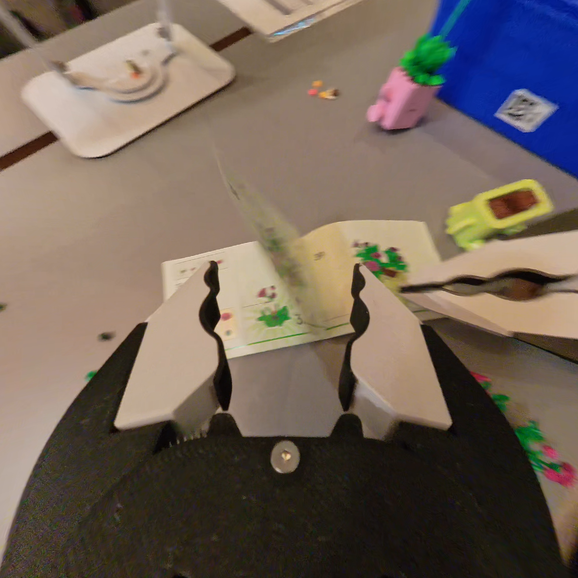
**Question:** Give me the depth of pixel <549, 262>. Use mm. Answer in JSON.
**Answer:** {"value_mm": 140}

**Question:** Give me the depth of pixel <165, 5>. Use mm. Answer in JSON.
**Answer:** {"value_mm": 278}

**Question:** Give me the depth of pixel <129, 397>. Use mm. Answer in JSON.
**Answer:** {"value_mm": 65}

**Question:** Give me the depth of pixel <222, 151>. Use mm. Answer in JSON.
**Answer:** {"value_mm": 287}

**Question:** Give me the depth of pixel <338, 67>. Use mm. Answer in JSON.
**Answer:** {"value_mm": 339}

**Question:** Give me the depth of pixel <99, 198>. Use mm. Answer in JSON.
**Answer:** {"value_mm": 263}

